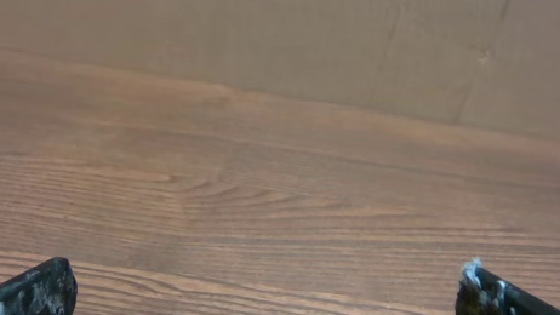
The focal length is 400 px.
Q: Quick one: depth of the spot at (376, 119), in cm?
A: That's 59.3 cm.
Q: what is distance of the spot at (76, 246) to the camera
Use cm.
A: The camera is 30.1 cm from the spot at (76, 246).
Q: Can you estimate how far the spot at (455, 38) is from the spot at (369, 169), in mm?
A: Looks like 259 mm.
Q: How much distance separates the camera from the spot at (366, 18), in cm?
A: Close to 55.6 cm.
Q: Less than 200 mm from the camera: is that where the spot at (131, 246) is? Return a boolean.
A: false
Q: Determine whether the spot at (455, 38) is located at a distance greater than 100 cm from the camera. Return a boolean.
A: false
